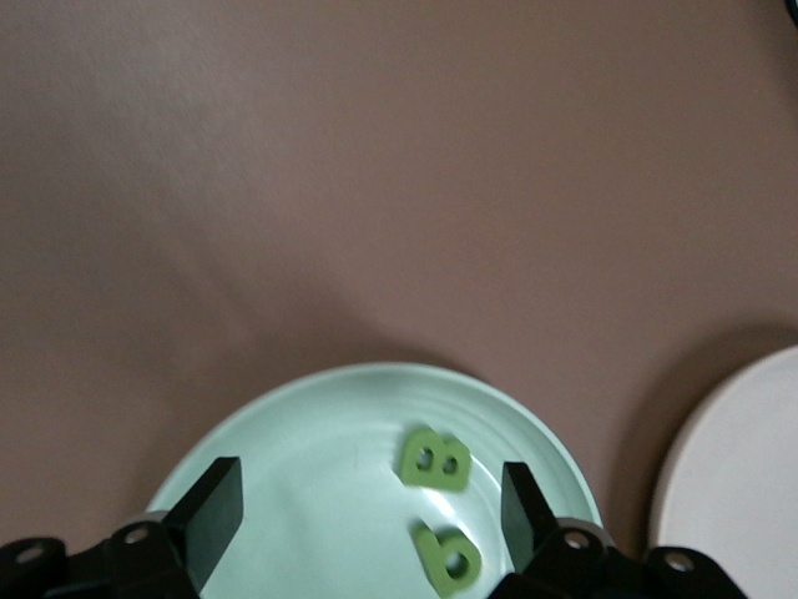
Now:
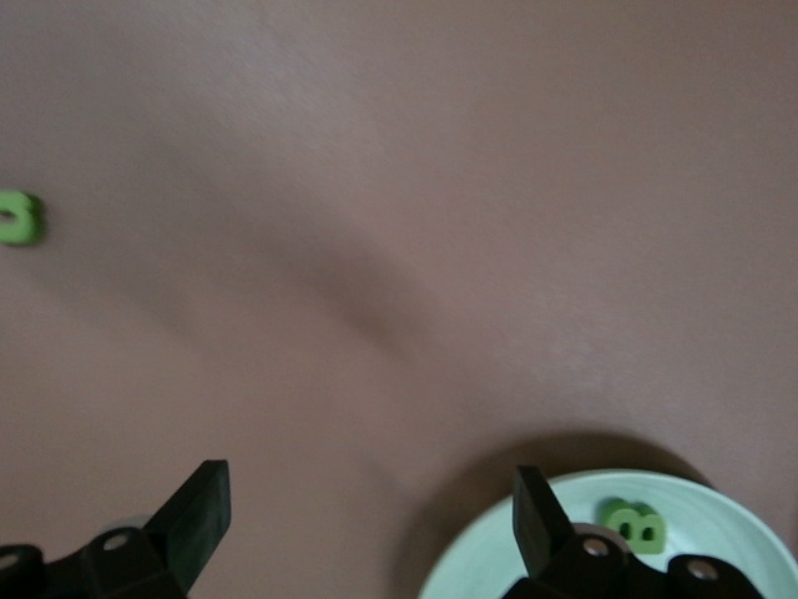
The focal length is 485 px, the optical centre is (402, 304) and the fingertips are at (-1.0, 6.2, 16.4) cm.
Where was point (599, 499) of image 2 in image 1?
[406, 422]
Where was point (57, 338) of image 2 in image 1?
out of view
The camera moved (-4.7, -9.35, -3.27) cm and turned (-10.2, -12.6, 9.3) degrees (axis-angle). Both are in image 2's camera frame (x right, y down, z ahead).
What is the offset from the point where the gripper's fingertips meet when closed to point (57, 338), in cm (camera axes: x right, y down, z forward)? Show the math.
In image 1: out of view, so can't triangulate
Depth by eye ≈ 24.0 cm
Right of the camera ≈ -17.3 cm
Down from the camera ≈ 1.7 cm
From the fingertips = (right, down, depth) − fingertips = (-17.3, 1.7, 24.0) − (-1.0, 6.2, 16.4) = (-16.3, -4.5, 7.6) cm
Between the fingers? no
